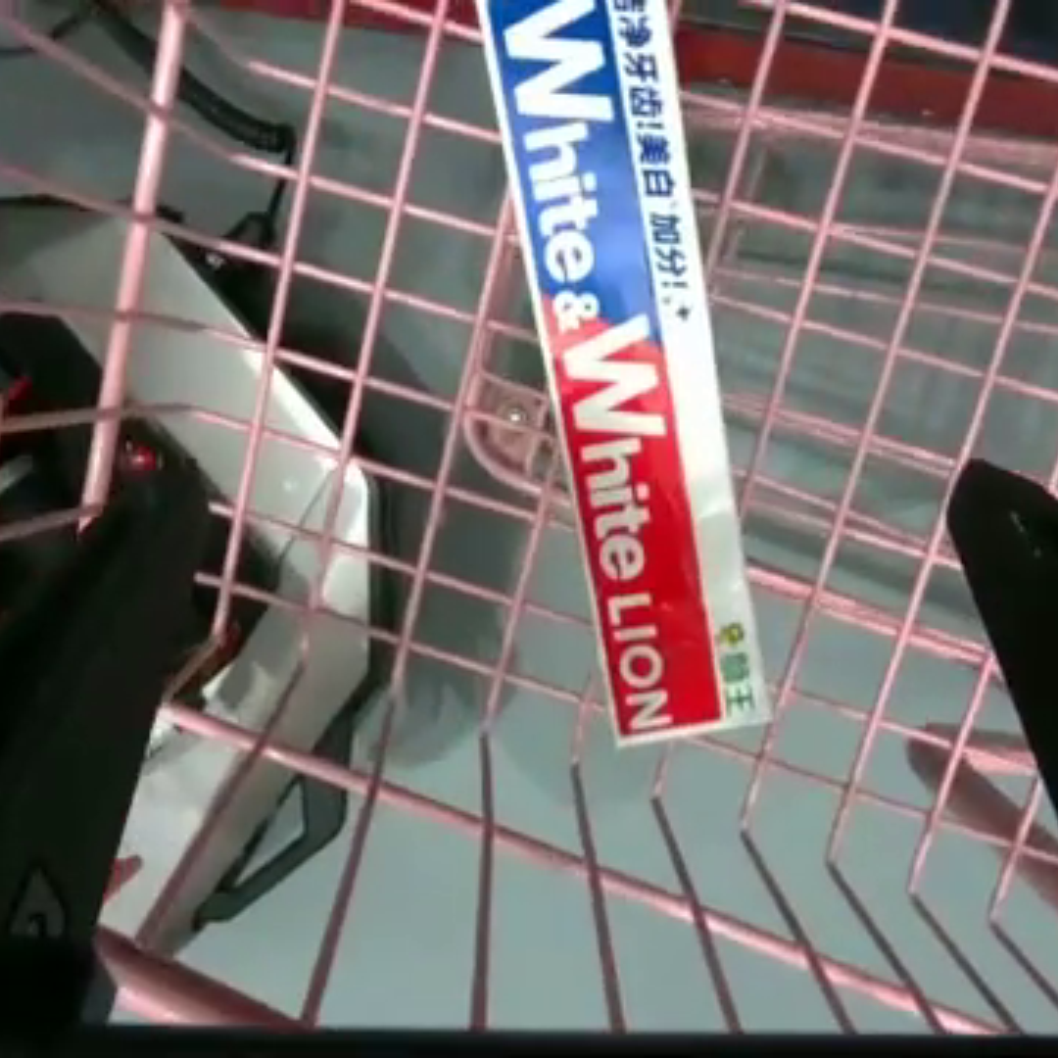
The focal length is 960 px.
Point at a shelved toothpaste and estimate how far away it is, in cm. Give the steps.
Location: (583, 83)
Edges: (548, 374), (713, 345)
Span in pixels = sqrt((713 - 548)^2 + (374 - 345)^2) = 168 px
True span: about 3.2 cm
Depth = focal length * true span / span in pixels = 960 * 3.2 / 168 = 18.3 cm
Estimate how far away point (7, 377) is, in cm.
69.4
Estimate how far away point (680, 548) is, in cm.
19.4
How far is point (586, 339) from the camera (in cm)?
18.6
